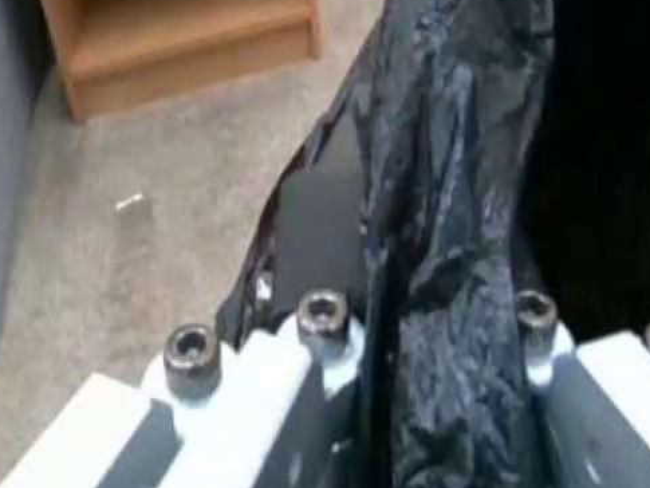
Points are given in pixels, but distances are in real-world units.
straight-line distance pixel [249, 101] to pixel [3, 339]: 436 mm
pixel [3, 339] camera depth: 746 mm
camera depth of pixel [97, 10]: 1127 mm
pixel [154, 94] vs pixel [524, 376] nearer camera: pixel [524, 376]
farther one between pixel [184, 20] and pixel [157, 275]: pixel [184, 20]
